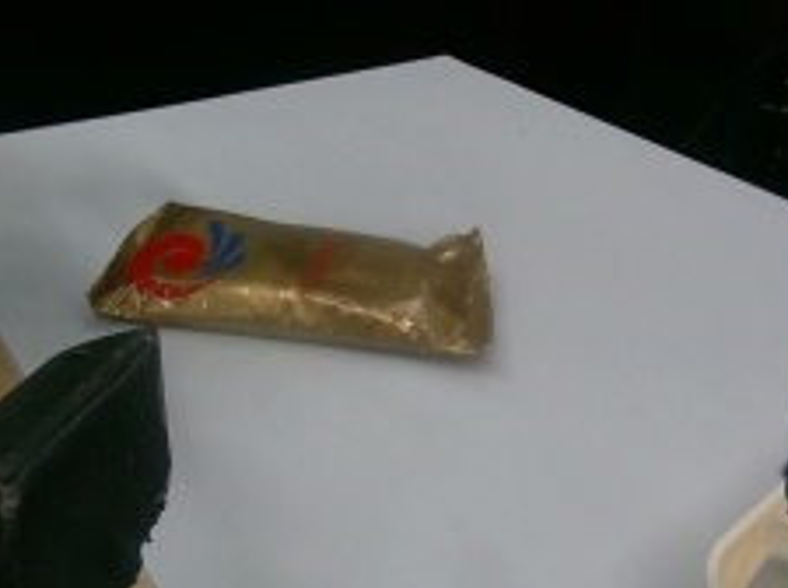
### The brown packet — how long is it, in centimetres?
I'd guess 19.2 centimetres.

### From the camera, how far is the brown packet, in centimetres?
Approximately 37.6 centimetres.

